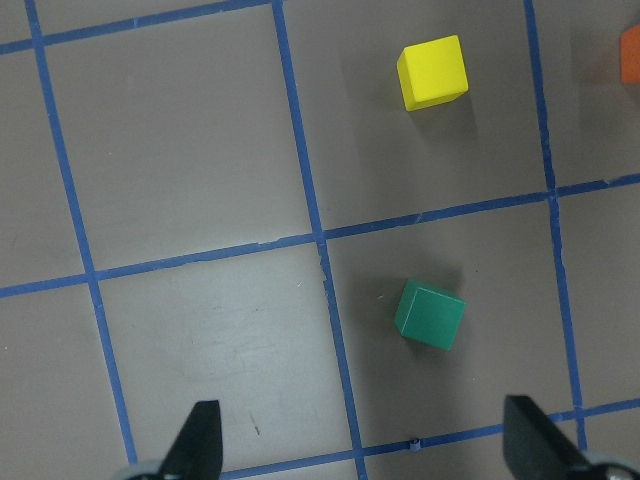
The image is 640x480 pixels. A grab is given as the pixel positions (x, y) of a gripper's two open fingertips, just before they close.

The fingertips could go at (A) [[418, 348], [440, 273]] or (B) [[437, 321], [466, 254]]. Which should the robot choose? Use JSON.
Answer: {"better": "A", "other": "finger_hits_object"}

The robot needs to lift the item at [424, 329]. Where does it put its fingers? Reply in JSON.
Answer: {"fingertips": [[417, 342], [434, 277]]}

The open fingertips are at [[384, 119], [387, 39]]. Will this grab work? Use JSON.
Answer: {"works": false, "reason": "slips"}

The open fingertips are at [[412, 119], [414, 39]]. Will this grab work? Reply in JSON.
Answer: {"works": true}

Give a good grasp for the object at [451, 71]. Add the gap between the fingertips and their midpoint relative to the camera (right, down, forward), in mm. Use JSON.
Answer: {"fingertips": [[420, 38], [436, 117]], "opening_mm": 75, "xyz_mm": [100, -154, 442]}

